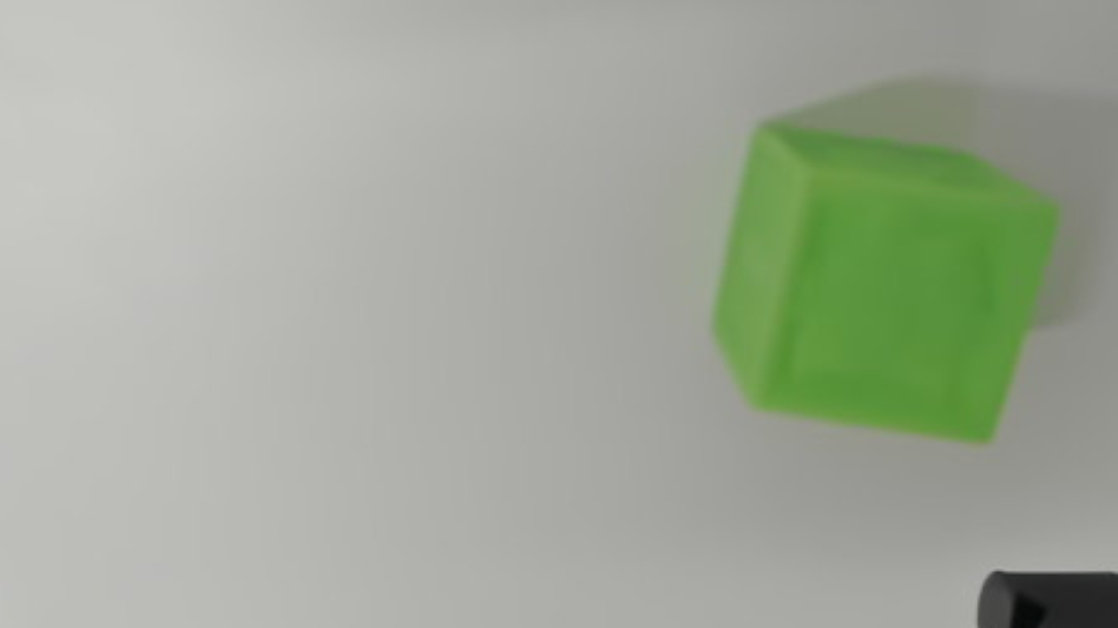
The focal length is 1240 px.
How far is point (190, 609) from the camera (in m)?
0.341
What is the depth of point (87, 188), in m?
0.309
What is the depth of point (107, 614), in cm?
34.2
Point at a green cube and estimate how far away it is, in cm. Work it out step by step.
Position in the image: (885, 267)
Edge pixels: (729, 253), (1033, 314)
Span in the image = sqrt((1033 - 729)^2 + (314 - 253)^2) = 310 px
Actual span ≈ 7.0 cm
Distance from the camera = focal length * actual span / span in the image = 1240 * 7.0 / 310 = 28.0 cm
